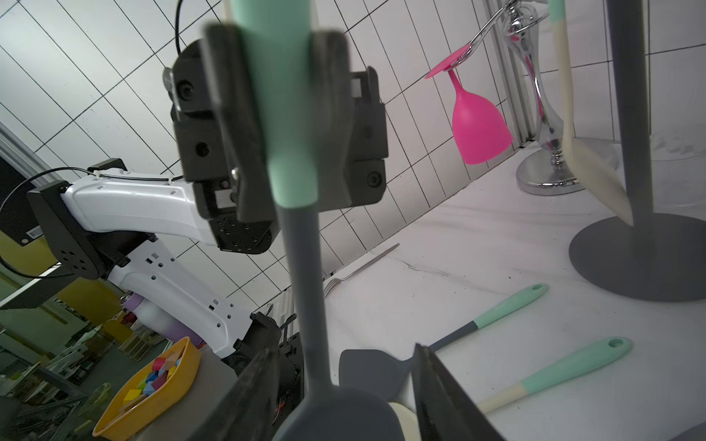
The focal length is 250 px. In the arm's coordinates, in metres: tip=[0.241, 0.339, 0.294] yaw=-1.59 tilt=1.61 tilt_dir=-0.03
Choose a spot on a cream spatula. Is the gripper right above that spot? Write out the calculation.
Cream spatula: pixel (569, 114)
Going straight down, the gripper lands at: (344, 361)
Gap right in the picture: about 0.236 m
Gap up in the picture: about 0.208 m
Picture right, in the arm's axes = (cos(yaw), sin(yaw)) = (cos(-1.59), sin(-1.59)) = (-0.019, -1.000)
Picture up, in the arm's axes = (-sin(yaw), cos(yaw)) = (1.000, -0.019)
Move = gap right * picture right + gap up * picture up = 0.236 * (-0.019, -1.000) + 0.208 * (1.000, -0.019) = (0.204, -0.240) m
Goal = tip + move = (0.241, 0.339) + (0.204, -0.240) = (0.445, 0.099) m
Length of the move = sqrt(0.204^2 + (-0.240)^2) = 0.315 m
Lined up (within 0.02 m)? 0.315 >= 0.02, so no
